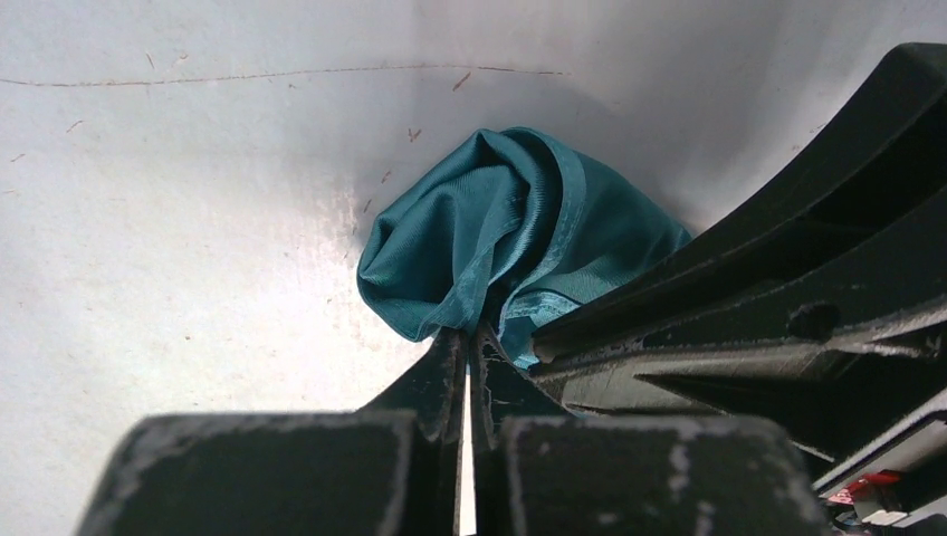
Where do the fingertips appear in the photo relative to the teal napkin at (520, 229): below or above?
Below
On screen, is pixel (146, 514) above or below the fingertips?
Below
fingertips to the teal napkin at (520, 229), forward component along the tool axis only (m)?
0.010 m
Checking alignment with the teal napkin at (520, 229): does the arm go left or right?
Right
